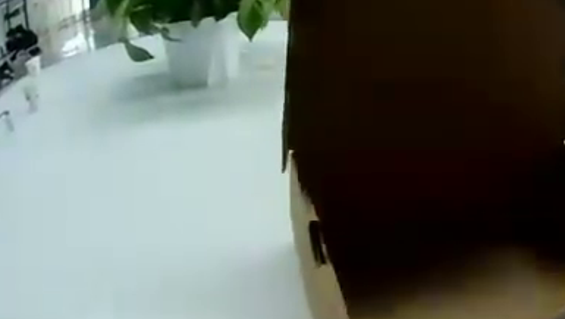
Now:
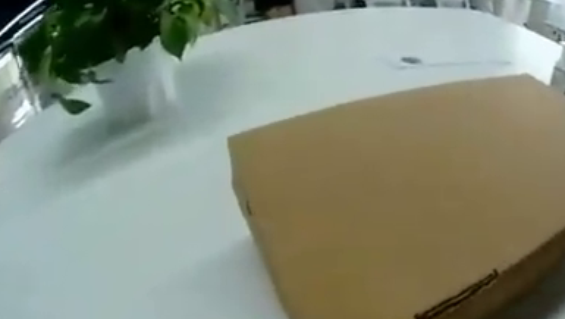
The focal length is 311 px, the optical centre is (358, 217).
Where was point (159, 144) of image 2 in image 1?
[212, 112]
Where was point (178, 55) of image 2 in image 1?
[249, 35]
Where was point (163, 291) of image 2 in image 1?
[188, 242]
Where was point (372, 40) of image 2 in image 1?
hidden
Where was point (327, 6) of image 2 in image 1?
hidden
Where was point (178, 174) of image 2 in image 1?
[226, 143]
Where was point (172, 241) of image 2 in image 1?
[207, 201]
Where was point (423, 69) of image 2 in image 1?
hidden
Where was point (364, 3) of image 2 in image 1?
hidden
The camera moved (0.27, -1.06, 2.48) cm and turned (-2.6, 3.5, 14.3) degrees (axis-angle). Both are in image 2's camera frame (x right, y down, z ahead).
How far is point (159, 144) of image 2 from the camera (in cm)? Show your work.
Match in image 1: (212, 112)
Lens distortion: too large to triangulate
Estimated depth ~ 34.8 cm
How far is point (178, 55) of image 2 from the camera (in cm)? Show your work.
Match in image 1: (249, 35)
Lens distortion: too large to triangulate
Estimated depth ~ 31.2 cm
